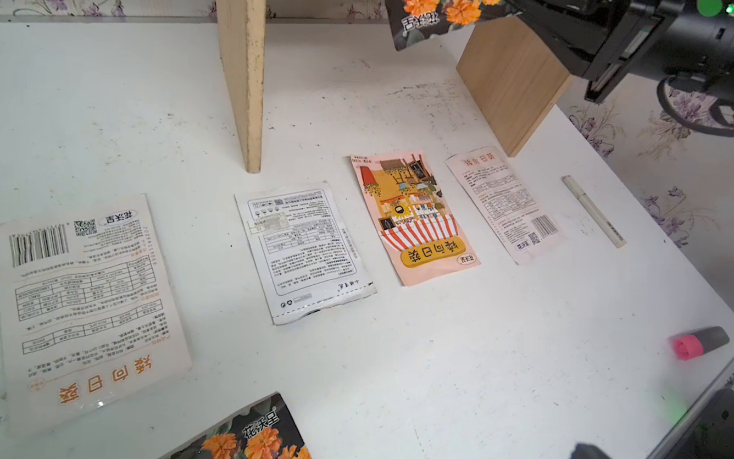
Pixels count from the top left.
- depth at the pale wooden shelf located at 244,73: 345 millimetres
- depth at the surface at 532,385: 372 millimetres
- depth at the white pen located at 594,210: 551 millimetres
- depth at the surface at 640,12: 222 millimetres
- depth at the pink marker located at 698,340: 448 millimetres
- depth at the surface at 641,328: 455 millimetres
